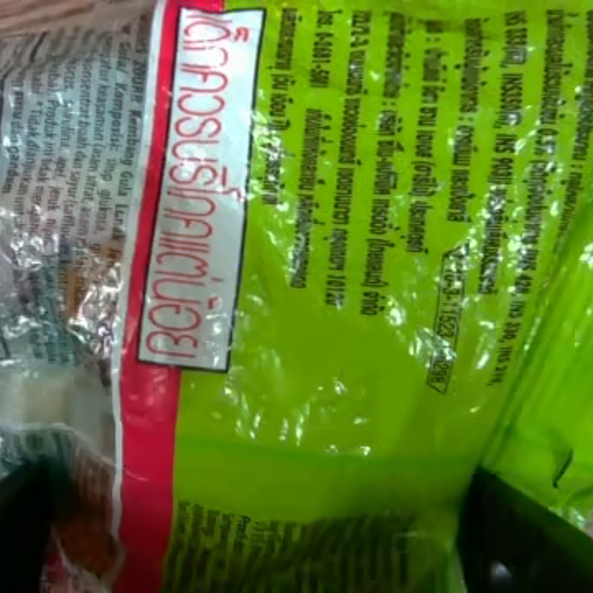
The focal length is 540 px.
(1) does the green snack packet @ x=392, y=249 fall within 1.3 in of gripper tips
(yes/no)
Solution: No
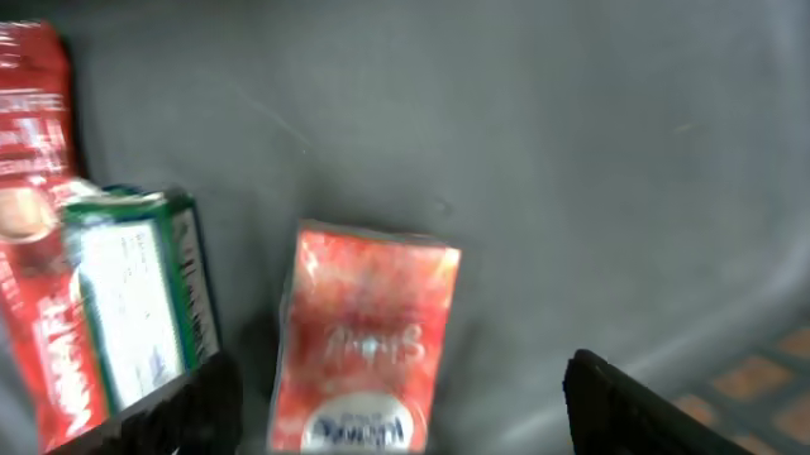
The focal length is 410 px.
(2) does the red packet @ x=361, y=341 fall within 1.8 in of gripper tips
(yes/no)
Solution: Yes
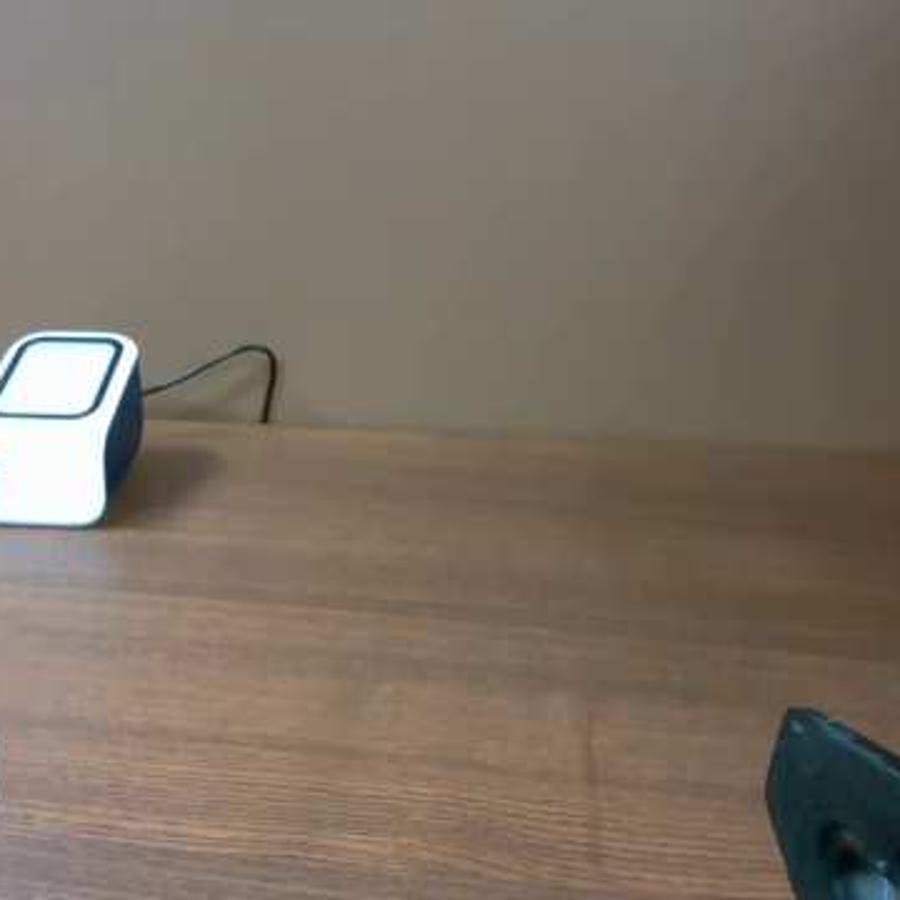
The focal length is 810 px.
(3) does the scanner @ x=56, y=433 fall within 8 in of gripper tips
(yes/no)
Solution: No
